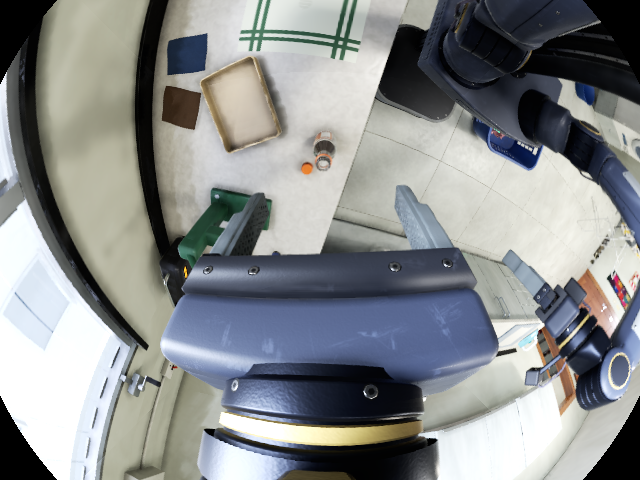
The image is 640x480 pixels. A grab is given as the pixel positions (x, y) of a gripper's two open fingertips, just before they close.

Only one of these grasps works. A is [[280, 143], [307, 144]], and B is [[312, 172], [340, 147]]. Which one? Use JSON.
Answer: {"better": "B", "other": "misses"}

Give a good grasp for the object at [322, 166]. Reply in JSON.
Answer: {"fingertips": [[310, 157], [337, 160]]}

